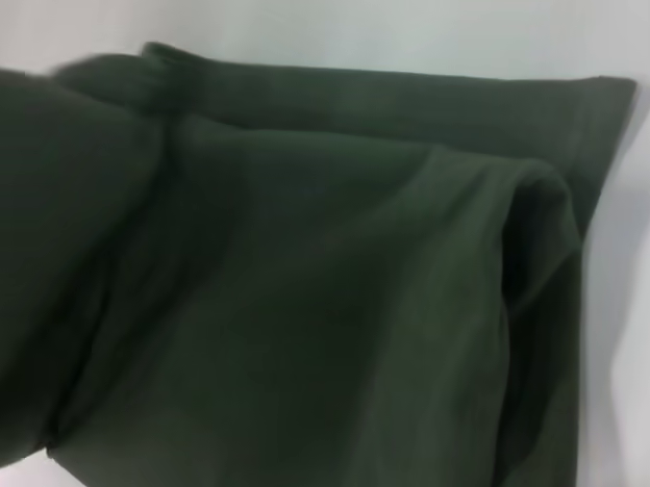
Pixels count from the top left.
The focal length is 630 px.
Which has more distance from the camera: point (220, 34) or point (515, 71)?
Point (220, 34)
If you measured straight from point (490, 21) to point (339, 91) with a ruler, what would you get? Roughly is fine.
Around 0.08 meters
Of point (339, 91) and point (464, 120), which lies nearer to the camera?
Point (464, 120)
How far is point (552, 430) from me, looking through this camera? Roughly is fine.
Around 0.22 meters
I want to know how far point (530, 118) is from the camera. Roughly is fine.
Around 0.26 meters
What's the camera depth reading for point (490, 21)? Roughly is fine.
Around 0.28 meters
